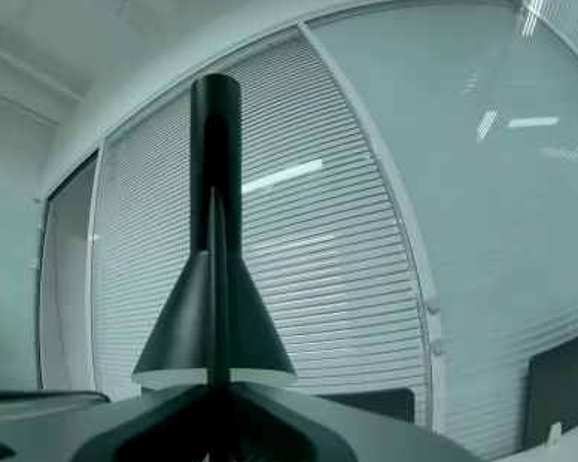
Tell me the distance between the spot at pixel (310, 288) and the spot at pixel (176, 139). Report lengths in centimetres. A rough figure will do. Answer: 81
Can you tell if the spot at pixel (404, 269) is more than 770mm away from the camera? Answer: No.
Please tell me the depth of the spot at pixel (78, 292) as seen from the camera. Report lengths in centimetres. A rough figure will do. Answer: 116
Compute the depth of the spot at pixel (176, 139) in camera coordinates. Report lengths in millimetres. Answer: 866
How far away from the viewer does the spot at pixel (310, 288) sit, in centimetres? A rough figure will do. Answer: 57
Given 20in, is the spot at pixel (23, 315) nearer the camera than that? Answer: No.
